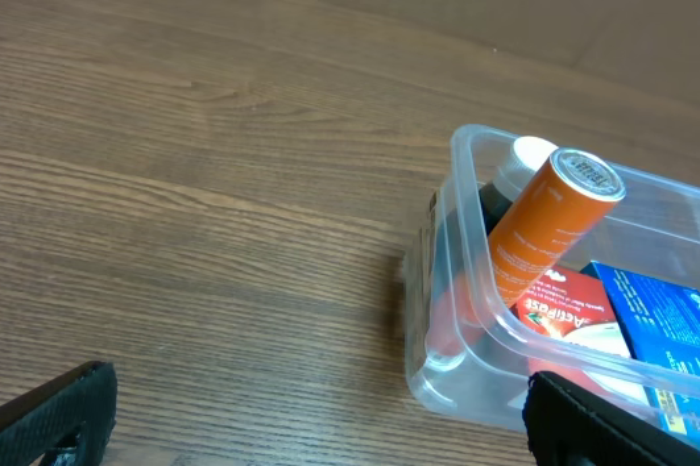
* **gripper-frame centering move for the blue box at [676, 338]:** 214mm right, 94mm down
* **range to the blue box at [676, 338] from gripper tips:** 267mm
